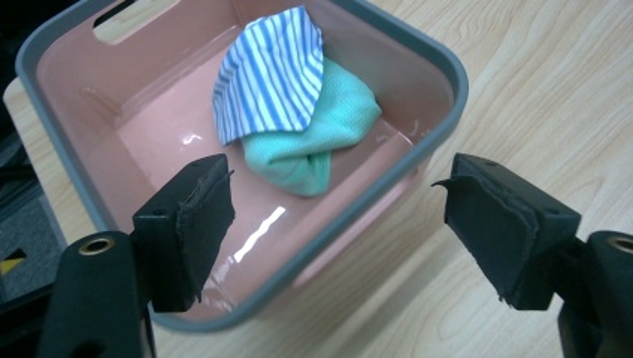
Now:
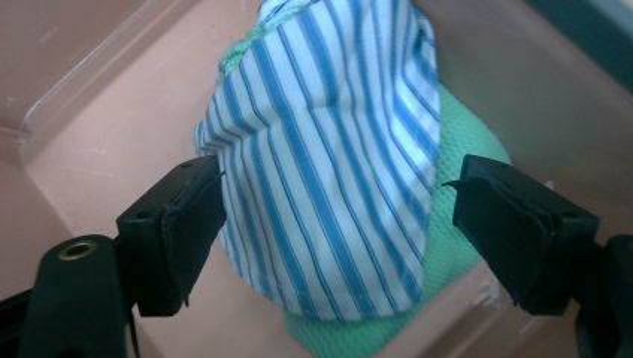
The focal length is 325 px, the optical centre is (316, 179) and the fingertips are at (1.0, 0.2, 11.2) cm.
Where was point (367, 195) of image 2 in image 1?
[284, 86]
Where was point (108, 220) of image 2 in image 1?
[157, 154]
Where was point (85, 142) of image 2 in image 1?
[152, 116]
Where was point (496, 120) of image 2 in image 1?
[364, 75]
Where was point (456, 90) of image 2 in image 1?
[342, 63]
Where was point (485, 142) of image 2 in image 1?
[358, 83]
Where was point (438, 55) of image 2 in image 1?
[325, 42]
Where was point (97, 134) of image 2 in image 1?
[160, 112]
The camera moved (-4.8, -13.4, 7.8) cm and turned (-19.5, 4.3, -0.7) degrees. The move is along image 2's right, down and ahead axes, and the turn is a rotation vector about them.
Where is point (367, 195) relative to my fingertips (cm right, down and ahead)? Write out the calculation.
Same point in image 1: (284, 86)
Lens distortion: small
Without the rotation = (284, 86) rotated by (19.5, -4.3, 0.7) degrees = (253, -55)
Disparity in y = -55 − 195 = -250 px
Pixels from centre = -55 − 179 = -234 px
Depth = (focal length × move down − pixels from centre × move ahead) / disparity = (325 × (-13.4) − (-234) × 7.8) / (-250) = (-4355 − (-1825.2)) / (-250) = -2529.8 / (-250) = 10.1 cm
Right of the camera = (x − centre x) × depth / focal length = (367 − 316) × 10.1 / 325 = 1.6 cm
Down from the camera = (y − centre y) × depth / focal length = (195 − 179) × 10.1 / 325 = 0.5 cm
From the fingertips = (right, down, depth) − fingertips = (1.6, 0.5, 10.1) − (1.0, 0.2, 11.2) = (0.6, 0.3, -1.1) cm
If I closed now, would that point be between the fingertips? yes
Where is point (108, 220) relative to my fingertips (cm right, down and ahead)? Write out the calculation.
Same point in image 1: (157, 154)
Lens distortion: small
Without the rotation = (157, 154) rotated by (19.5, -4.3, 0.7) degrees = (109, 29)
Disparity in y = 29 − 220 = -191 px
Pixels from centre = 29 − 179 = -150 px
Depth = (focal length × move down − pixels from centre × move ahead) / disparity = (325 × (-13.4) − (-150) × 7.8) / (-191) = (-4355 − (-1170)) / (-191) = -3185 / (-191) = 16.7 cm
Right of the camera = (x − centre x) × depth / focal length = (108 − 316) × 16.7 / 325 = -10.7 cm
Down from the camera = (y − centre y) × depth / focal length = (220 − 179) × 16.7 / 325 = 2.1 cm
From the fingertips = (right, down, depth) − fingertips = (-10.7, 2.1, 16.7) − (1.0, 0.2, 11.2) = (-11.7, 1.9, 5.5) cm
If I closed now, would that point be between the fingertips? no
